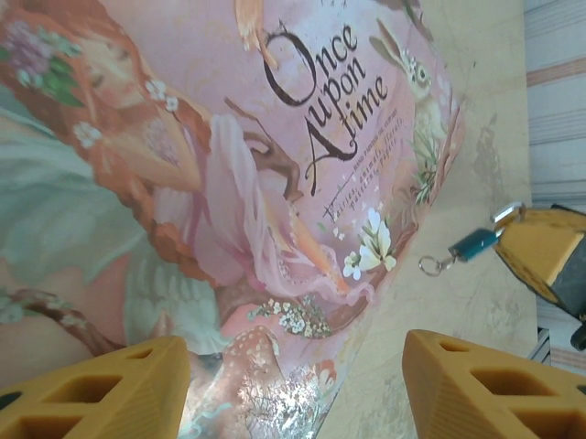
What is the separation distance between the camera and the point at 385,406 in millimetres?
319

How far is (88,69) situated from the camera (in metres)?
0.088

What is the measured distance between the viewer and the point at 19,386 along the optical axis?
6.7cm

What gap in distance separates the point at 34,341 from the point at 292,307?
0.080m

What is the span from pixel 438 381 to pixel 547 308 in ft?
2.530

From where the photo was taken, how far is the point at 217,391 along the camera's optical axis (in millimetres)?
112

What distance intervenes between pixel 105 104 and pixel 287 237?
7.2cm

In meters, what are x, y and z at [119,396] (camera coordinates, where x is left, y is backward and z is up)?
(0.030, -0.063, -0.032)

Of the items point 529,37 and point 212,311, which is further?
point 529,37

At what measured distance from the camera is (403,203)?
184 mm

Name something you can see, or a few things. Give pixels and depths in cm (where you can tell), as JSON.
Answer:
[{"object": "small wire ring", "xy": [430, 266]}, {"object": "padlock", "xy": [471, 245], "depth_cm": 22.8}]

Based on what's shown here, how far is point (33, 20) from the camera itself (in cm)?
8.1

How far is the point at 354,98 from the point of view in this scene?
158 mm

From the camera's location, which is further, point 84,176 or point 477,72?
point 477,72

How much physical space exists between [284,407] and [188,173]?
9.1 centimetres

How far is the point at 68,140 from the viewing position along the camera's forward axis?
0.279 feet

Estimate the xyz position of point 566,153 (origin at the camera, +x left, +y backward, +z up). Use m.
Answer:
(-0.492, -0.626, 0.114)

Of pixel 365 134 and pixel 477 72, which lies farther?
pixel 477 72
